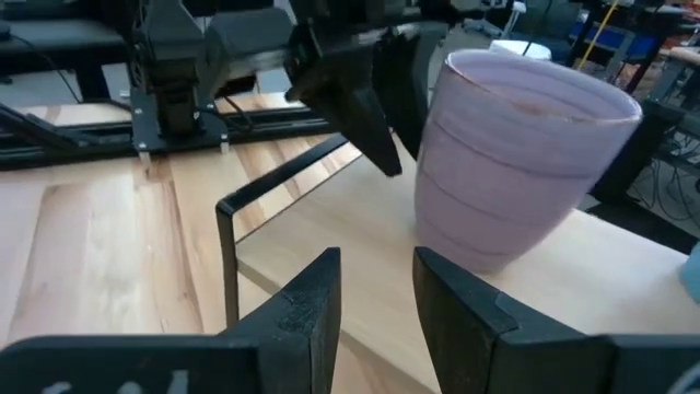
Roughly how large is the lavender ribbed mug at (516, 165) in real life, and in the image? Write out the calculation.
True size ≈ 11.5 cm
Edges: (481, 271), (551, 64)
Apparent size = √((551 − 481)² + (271 − 64)²) = 219 px
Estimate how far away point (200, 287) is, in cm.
34.4
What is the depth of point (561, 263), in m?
0.223
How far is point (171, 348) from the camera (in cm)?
3.4
